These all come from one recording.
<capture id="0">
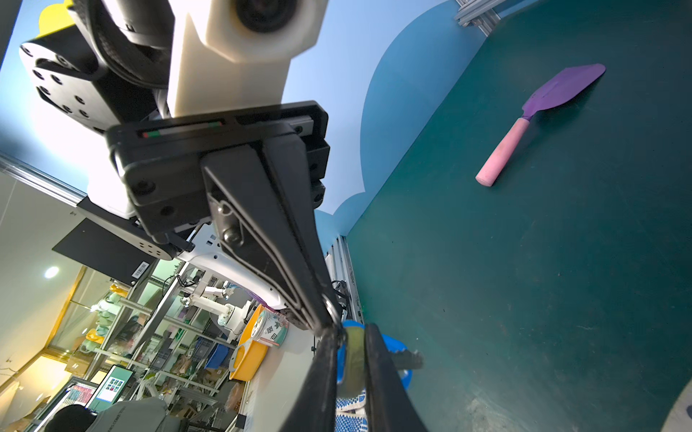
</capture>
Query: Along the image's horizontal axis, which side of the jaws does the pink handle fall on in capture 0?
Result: Right.
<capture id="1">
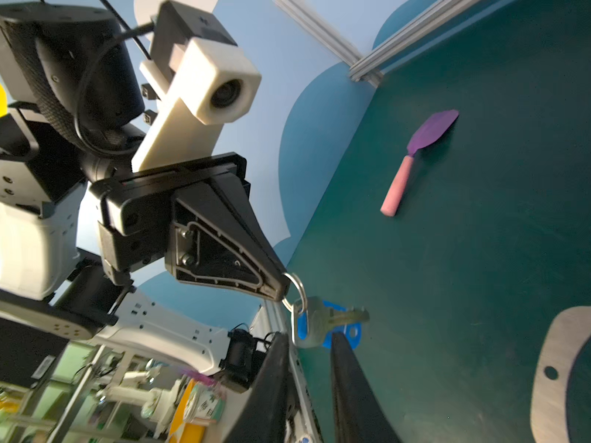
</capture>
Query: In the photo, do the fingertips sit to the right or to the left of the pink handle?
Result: Left.
